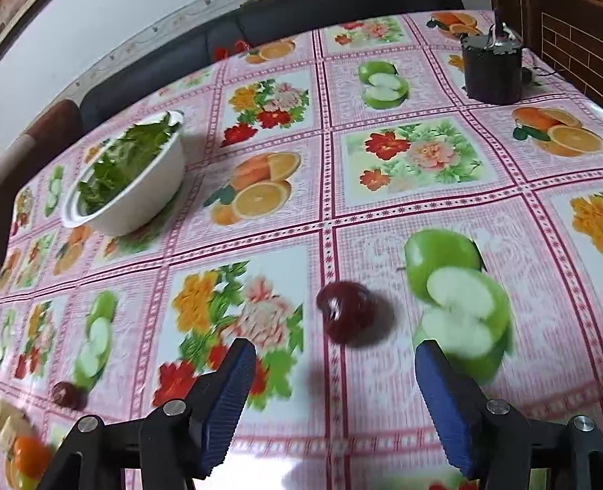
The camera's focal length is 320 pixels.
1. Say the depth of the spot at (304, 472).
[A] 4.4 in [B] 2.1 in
A
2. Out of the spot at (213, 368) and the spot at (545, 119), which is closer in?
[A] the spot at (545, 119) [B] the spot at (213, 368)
B
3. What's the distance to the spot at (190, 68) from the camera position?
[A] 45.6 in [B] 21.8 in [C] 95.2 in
A
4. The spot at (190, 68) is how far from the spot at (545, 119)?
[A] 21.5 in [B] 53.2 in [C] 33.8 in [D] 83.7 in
B
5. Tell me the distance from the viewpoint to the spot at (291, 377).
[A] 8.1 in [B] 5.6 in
B
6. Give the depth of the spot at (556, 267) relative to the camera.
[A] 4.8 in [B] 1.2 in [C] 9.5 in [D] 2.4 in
A
